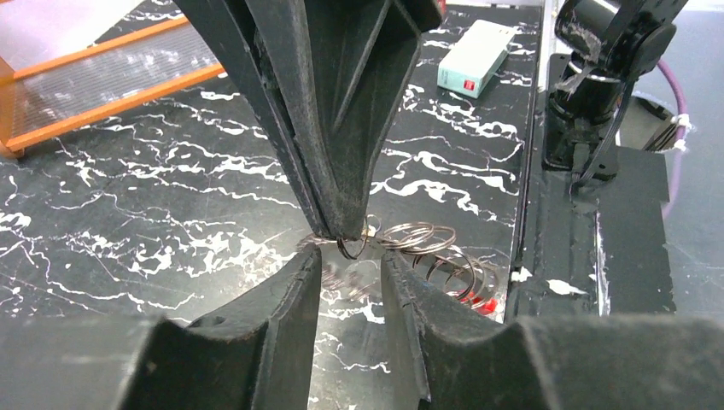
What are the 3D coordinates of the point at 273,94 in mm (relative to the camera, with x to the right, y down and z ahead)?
(-24, -33, 108)

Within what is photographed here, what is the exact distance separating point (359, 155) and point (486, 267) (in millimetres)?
242

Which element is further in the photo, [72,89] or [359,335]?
[72,89]

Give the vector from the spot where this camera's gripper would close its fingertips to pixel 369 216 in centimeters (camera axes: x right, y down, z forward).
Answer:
(1.6, -1.0, 22.0)

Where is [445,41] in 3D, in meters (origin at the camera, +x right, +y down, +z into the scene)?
(0.130, -0.241, 0.530)

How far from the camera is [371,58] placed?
13.3 cm

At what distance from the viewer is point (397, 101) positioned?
0.132 metres

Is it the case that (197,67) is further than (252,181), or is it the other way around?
(197,67)

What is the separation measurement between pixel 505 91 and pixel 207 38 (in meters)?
0.430

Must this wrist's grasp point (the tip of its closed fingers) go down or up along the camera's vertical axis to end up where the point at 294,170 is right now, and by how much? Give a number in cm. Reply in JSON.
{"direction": "up", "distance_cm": 3.0}

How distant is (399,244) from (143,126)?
0.375 m

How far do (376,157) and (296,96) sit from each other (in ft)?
0.126

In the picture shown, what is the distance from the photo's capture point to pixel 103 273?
35.8 centimetres

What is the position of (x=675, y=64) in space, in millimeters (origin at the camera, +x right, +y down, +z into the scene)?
(404, -182, 460)

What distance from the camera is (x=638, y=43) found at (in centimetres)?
31.1

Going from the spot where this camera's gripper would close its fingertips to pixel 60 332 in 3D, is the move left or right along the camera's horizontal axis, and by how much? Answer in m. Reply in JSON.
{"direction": "left", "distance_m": 0.024}

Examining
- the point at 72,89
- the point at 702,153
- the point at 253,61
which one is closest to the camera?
the point at 253,61

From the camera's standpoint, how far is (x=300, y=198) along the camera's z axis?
4.85 inches

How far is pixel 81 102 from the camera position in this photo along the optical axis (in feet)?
1.653

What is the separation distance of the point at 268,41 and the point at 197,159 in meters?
0.377

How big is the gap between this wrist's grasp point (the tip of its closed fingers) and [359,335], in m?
0.176

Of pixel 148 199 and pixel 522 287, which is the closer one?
pixel 522 287

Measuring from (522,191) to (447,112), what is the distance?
0.137 meters

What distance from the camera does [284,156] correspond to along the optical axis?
0.383 feet

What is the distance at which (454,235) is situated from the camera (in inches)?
13.66

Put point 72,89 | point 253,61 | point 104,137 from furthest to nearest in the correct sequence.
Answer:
point 72,89, point 104,137, point 253,61

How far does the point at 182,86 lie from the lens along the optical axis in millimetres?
496
